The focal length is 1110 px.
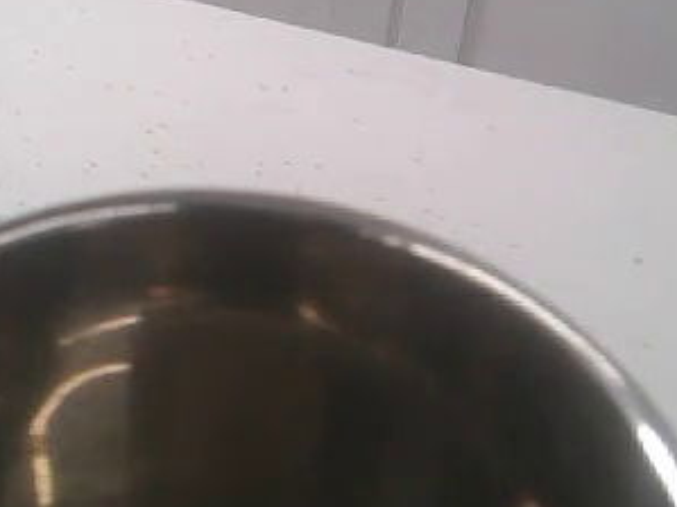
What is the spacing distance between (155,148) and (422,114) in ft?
0.389

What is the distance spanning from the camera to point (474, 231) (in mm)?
428

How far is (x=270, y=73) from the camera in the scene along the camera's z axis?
0.502m

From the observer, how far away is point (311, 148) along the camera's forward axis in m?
0.459

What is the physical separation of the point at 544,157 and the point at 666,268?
0.241 ft

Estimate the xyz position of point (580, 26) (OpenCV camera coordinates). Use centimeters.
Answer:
(20.4, -19.4, 96.9)

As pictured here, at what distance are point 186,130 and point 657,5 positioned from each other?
59.7cm

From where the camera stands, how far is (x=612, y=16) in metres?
0.956

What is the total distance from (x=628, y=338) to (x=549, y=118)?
0.444 ft

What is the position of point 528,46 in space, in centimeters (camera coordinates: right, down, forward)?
(16.5, -18.2, 99.6)

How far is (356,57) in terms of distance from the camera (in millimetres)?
522

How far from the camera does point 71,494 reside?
10.4cm

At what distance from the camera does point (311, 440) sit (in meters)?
0.108

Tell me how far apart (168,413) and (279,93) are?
1.289ft

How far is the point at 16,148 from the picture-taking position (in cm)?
43.7

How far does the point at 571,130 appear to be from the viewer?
49.0 centimetres

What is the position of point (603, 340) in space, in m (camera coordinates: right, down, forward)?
(0.087, 0.028, 0.390)
